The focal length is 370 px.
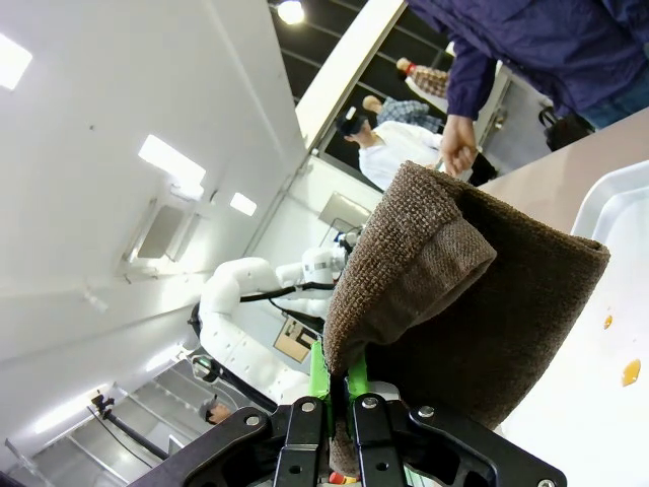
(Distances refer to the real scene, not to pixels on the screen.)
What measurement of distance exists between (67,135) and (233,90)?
1.724 metres

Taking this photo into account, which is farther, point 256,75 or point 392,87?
point 392,87

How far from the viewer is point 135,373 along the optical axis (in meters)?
3.667

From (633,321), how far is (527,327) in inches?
9.93

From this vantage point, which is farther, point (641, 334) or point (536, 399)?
point (536, 399)

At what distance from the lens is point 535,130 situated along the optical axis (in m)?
2.871

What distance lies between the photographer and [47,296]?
1.915 m

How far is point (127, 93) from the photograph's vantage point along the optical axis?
6.041ft

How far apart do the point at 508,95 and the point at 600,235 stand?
4.293 metres

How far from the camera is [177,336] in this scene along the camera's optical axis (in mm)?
4494

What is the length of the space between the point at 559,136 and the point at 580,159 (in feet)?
6.448

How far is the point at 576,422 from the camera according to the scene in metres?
0.263

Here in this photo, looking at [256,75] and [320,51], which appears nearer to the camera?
[256,75]

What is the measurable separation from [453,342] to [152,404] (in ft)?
14.802

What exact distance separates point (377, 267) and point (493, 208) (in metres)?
0.045

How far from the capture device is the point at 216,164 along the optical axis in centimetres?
341.9

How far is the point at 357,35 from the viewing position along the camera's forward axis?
4804mm

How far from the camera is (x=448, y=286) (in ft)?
0.352

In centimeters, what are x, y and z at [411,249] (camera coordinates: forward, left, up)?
(10.9, -2.6, 0.1)

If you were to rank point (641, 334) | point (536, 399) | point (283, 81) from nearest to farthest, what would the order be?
point (641, 334) < point (536, 399) < point (283, 81)

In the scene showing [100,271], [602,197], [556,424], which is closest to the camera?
[556,424]

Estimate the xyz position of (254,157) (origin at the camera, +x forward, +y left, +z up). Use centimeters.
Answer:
(420.3, 81.8, 109.4)

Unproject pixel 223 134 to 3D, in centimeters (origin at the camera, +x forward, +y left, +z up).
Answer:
(324.5, 93.0, 108.2)
